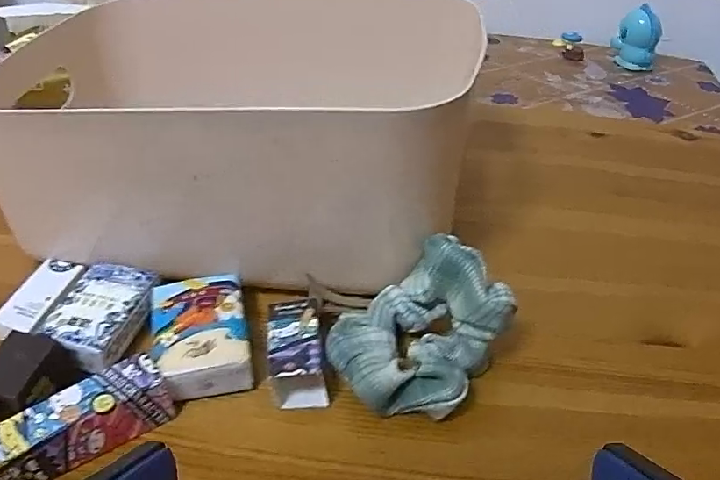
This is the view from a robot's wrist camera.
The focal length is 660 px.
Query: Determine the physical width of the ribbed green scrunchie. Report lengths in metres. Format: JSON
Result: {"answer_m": 0.077}
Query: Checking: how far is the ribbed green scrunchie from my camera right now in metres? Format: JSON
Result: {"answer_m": 0.305}
